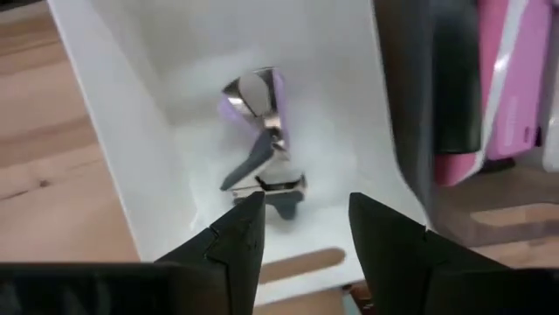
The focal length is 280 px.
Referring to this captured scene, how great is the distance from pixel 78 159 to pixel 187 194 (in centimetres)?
8.0

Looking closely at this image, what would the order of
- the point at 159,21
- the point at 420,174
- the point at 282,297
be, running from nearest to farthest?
the point at 420,174
the point at 159,21
the point at 282,297

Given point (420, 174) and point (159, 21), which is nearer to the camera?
point (420, 174)

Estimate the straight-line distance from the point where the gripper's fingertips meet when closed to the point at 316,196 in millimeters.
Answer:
107

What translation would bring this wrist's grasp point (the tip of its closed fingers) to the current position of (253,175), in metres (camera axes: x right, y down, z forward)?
(-0.028, -0.009, 0.074)

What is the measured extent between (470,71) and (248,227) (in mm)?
154

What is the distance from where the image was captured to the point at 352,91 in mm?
201

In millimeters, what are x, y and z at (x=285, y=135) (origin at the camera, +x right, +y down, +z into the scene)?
(2, -17, 190)

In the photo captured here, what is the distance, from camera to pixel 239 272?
6.8 centimetres

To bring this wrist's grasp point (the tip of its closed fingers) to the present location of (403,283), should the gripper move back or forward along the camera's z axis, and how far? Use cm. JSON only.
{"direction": "back", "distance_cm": 4.3}

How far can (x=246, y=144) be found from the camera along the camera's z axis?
202 mm

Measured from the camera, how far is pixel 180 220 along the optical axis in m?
0.180

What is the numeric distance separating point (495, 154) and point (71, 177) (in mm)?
297

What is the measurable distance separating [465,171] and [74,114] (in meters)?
0.266

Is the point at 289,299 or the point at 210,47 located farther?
the point at 289,299

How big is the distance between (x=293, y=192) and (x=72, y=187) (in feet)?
0.523

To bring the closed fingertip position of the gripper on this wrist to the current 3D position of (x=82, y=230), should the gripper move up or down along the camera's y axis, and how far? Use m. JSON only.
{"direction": "down", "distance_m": 0.033}

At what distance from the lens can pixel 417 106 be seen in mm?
145

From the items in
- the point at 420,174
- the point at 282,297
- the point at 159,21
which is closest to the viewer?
the point at 420,174

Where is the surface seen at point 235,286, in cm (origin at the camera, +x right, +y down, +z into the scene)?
(-1.1, 2.9, 6.5)

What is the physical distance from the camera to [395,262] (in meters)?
0.070

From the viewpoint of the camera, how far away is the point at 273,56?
0.631ft

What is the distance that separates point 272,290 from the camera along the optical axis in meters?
0.228

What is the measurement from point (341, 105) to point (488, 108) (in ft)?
0.302

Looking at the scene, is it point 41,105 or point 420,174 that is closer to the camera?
point 420,174

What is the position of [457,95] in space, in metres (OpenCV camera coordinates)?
(0.097, -0.036, 0.155)

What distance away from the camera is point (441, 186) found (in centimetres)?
19.7
